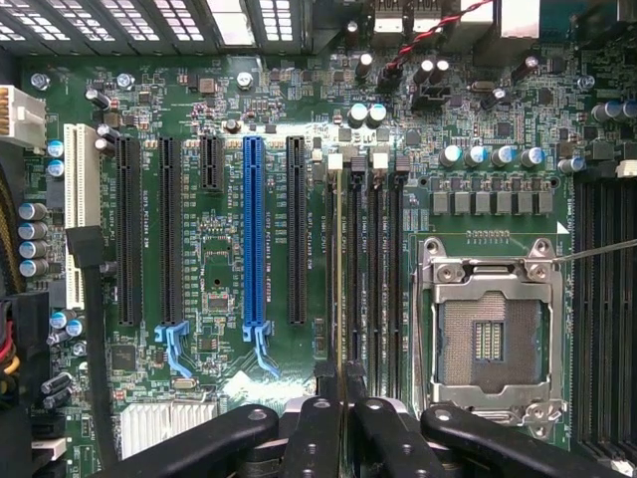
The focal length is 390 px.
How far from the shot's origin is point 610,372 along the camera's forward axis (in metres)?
0.20

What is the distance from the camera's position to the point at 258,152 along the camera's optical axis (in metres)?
0.19

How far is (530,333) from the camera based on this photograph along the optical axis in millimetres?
196

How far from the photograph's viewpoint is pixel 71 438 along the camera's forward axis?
196mm

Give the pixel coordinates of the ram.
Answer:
[338, 258]

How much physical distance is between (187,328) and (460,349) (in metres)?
0.14

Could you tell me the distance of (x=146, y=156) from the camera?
0.19 m

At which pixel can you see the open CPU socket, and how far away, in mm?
(490,335), 196 mm

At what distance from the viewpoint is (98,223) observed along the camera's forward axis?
0.19 metres

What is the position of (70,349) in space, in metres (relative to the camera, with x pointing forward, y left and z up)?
(0.195, 0.125, -0.053)

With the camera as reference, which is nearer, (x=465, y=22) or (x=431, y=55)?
(x=465, y=22)

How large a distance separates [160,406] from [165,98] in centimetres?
15.3

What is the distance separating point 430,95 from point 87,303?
0.618 feet

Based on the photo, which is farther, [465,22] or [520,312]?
[520,312]

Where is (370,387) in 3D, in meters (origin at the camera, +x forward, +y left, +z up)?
(0.196, -0.027, -0.072)

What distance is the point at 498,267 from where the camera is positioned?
194 millimetres

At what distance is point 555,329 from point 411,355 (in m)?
0.07

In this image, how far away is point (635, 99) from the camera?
198mm
